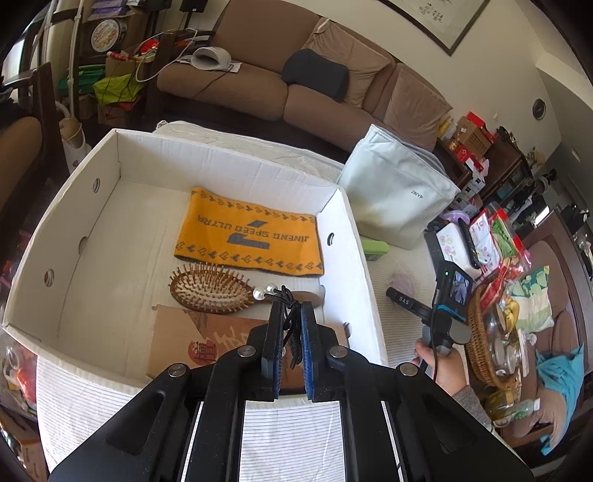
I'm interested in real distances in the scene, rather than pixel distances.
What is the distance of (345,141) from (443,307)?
3.131 ft

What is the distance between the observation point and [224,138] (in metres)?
0.496

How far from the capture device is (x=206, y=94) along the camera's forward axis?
0.771m

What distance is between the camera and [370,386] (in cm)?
6.2

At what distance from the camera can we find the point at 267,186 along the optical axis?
0.367m

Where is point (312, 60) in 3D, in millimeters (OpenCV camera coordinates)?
(118, -1065, 991)

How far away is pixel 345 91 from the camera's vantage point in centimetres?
112.8

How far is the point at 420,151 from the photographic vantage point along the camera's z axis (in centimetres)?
38.6

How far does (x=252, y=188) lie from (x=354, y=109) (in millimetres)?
1174

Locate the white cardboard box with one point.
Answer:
(93, 163)

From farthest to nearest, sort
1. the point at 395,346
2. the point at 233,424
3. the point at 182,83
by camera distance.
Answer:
the point at 182,83 > the point at 395,346 > the point at 233,424

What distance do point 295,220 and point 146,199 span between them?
26.5 centimetres

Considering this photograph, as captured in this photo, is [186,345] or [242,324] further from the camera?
[242,324]

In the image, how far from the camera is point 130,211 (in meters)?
0.294

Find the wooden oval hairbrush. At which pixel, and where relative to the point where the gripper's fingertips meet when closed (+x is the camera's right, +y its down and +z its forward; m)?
(208,293), offset (-0.103, 0.023, 0.135)

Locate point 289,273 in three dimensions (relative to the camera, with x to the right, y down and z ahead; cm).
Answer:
(-0.3, 4.3, 35.5)

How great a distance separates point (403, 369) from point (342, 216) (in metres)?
0.299

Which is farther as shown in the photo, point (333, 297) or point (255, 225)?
point (255, 225)

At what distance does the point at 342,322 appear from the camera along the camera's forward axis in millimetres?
288

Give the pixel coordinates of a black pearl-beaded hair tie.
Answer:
(285, 300)
